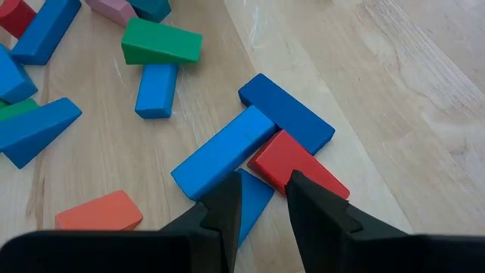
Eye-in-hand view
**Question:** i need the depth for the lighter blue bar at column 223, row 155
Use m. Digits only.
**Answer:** 0.16

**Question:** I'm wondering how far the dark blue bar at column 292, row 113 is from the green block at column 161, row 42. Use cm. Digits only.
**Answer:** 12

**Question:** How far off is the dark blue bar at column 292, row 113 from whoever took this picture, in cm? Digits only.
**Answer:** 17

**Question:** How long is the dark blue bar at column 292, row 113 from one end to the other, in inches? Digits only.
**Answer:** 3

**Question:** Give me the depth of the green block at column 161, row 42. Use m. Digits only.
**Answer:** 0.20

